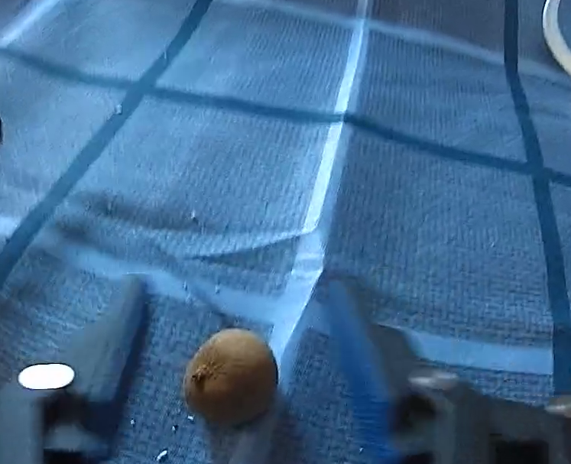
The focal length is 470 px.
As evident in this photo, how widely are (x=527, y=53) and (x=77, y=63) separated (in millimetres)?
283

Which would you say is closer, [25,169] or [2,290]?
[2,290]

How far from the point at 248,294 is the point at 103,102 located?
0.428 ft

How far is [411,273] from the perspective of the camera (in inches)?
6.51

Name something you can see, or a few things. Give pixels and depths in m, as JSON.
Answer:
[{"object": "small tan fruit", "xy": [231, 376], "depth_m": 0.115}]

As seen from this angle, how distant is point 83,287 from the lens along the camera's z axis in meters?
0.150

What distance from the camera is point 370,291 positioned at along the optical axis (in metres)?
0.157

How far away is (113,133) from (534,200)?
0.197m

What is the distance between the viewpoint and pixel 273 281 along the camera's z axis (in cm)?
15.6

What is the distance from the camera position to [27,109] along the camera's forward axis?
20.5cm

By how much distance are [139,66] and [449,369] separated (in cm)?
21.0

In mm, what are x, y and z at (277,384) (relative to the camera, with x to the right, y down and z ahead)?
(-2, 44, 132)

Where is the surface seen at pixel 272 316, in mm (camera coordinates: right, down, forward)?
(-4, 27, 147)

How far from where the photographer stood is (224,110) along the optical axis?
0.214 m

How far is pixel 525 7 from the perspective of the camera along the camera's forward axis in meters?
0.266

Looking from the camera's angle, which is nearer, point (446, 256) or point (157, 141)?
point (446, 256)

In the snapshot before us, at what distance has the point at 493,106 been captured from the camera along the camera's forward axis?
238 millimetres

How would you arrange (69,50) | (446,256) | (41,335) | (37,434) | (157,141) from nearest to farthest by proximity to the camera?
1. (37,434)
2. (41,335)
3. (446,256)
4. (157,141)
5. (69,50)
